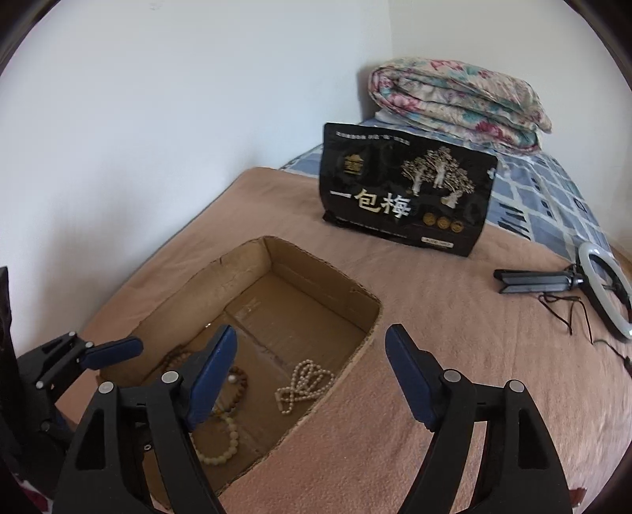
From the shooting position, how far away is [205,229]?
39.6 centimetres

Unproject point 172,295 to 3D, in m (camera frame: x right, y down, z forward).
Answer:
(-0.143, 0.034, 0.220)

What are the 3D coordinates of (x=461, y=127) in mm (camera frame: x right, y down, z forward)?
(559, -505, 675)

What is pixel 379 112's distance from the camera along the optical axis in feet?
2.650

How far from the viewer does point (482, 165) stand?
222 mm

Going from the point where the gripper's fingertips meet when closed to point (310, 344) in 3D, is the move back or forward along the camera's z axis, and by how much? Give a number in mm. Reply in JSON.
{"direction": "forward", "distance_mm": 105}

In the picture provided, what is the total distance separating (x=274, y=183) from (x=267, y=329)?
0.318 m

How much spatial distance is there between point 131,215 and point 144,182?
0.191 feet

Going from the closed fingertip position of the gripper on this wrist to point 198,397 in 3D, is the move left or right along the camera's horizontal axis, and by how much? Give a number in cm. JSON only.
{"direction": "left", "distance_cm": 4.0}

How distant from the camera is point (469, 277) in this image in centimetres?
27.5

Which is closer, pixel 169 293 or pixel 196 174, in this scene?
pixel 169 293

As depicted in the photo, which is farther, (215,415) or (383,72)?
(383,72)

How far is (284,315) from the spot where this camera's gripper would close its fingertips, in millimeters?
136

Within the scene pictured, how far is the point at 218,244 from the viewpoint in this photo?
14.40 inches

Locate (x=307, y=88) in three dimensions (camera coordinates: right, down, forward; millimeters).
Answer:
(-9, -487, 554)

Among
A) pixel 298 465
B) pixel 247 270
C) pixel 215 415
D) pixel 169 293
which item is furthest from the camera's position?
pixel 169 293

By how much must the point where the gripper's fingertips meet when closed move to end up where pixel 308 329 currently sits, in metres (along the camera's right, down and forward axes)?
(-0.004, 0.033, 0.118)

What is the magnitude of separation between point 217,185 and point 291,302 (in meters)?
0.320

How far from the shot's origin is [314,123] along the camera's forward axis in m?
0.642

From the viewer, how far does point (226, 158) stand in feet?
1.468

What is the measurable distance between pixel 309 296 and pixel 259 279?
0.069 m

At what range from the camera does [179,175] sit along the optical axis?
1.221ft

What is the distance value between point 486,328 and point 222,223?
429mm

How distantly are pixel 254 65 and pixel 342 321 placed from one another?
1.730 ft

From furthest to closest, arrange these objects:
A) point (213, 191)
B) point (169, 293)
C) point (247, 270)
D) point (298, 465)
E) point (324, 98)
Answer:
point (324, 98)
point (213, 191)
point (169, 293)
point (247, 270)
point (298, 465)

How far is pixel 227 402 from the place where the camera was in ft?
0.639

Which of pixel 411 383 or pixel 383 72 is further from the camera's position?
pixel 383 72
